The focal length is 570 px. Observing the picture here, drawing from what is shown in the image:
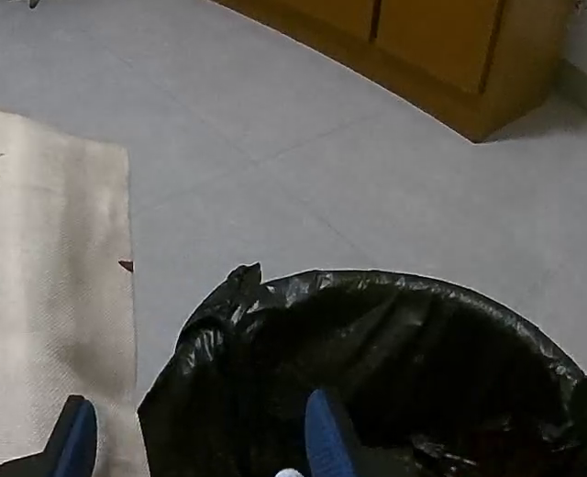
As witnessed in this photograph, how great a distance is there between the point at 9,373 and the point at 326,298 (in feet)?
0.653

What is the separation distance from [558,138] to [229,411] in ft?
4.553

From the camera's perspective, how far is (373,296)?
0.313m

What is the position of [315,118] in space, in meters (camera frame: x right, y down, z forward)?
(0.056, -0.284, 1.327)

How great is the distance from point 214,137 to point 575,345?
866 mm

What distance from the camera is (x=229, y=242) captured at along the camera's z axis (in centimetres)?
101.1

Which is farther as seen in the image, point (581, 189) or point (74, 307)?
point (581, 189)

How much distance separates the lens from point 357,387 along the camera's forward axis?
0.315 m

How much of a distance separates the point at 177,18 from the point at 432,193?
41.74 inches

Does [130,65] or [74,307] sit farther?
[130,65]

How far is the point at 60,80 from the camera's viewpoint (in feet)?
4.627

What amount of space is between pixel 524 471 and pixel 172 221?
0.855 metres

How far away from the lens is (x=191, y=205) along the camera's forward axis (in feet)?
3.533

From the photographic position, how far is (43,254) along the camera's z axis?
0.172 metres

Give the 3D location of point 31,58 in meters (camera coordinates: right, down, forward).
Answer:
(-0.770, -0.560, 1.510)

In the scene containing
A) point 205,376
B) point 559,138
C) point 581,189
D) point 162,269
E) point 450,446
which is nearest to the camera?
point 205,376

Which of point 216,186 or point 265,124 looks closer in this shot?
point 216,186

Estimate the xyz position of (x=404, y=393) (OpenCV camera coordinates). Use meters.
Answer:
(0.068, 0.090, 0.320)

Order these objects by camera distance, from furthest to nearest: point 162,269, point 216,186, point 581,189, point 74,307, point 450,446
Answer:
1. point 581,189
2. point 216,186
3. point 162,269
4. point 450,446
5. point 74,307

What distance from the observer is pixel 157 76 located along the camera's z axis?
4.712ft

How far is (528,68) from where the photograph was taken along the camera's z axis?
129.7 cm

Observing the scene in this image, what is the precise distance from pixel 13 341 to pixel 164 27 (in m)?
1.712

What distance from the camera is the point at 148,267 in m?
0.951
